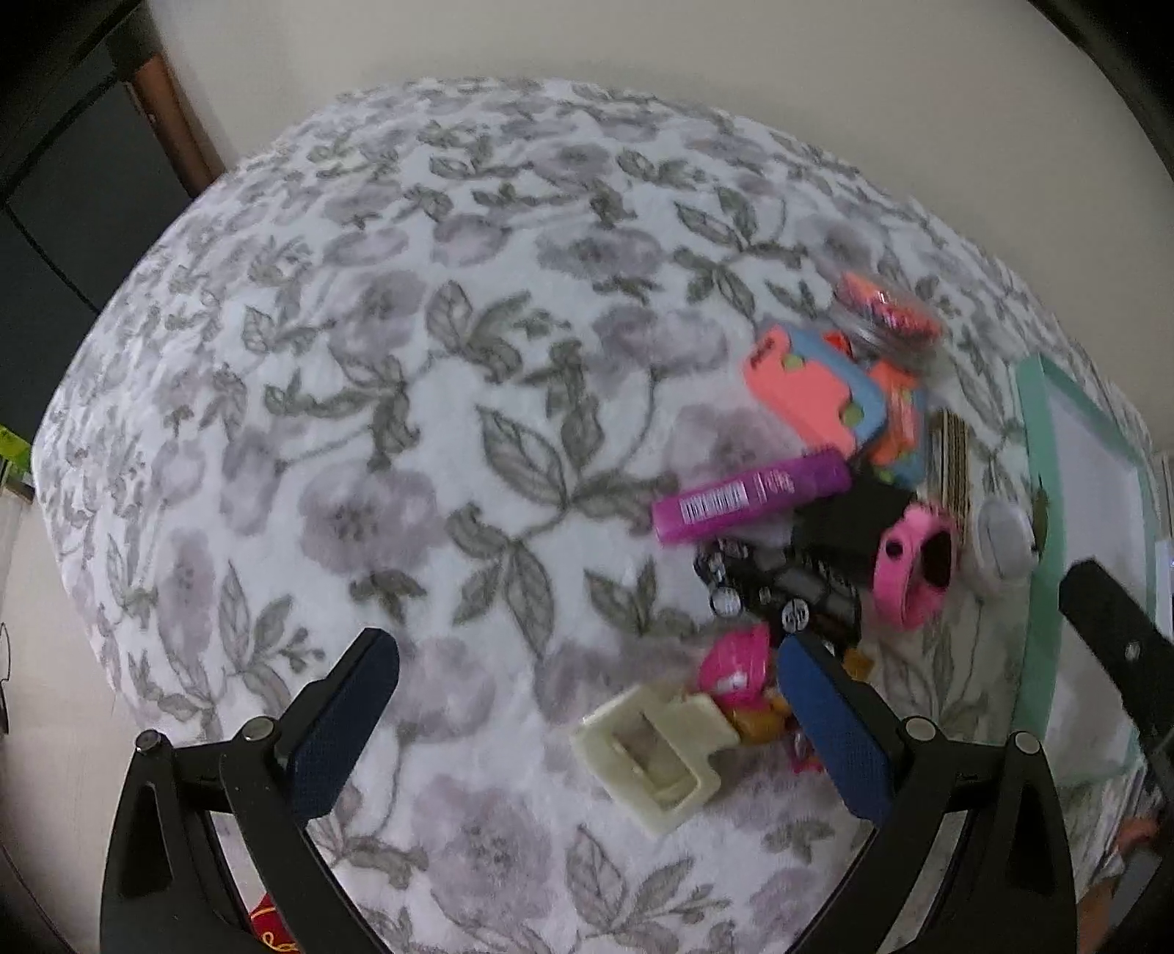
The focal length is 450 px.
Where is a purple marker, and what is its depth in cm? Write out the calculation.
Pixel: (703, 511)
Edge pixels: (743, 473), (758, 518)
Span in pixels = √((758 - 743)² + (518 - 473)²) = 47 px
Physical span ≈ 1.8 cm
Distance = focal length · physical span / span in pixels = 450 · 1.8 / 47 = 17.2 cm
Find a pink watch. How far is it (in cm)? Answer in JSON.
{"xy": [919, 548], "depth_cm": 13.3}
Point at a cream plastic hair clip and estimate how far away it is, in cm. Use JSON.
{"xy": [650, 743], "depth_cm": 15.6}
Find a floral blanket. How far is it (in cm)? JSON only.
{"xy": [405, 382], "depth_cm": 20.4}
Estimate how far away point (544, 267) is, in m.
0.227
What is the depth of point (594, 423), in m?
0.196
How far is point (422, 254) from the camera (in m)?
0.234
